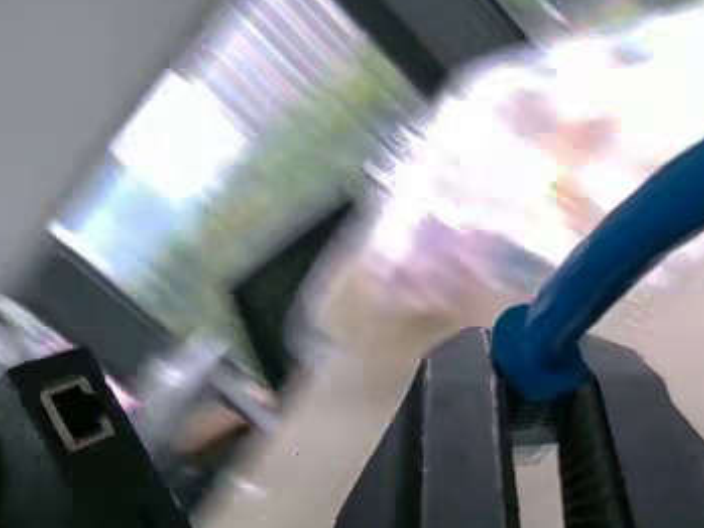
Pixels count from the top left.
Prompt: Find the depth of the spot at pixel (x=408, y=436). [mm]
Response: Roughly 73 mm

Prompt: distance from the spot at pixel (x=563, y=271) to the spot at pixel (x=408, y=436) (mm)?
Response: Roughly 21 mm

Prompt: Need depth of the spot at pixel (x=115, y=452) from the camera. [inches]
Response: Roughly 7.1 in

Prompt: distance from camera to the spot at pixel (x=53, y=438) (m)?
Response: Roughly 0.179 m

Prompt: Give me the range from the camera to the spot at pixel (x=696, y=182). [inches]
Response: Roughly 2.4 in

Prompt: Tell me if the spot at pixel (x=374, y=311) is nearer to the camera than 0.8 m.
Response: Yep

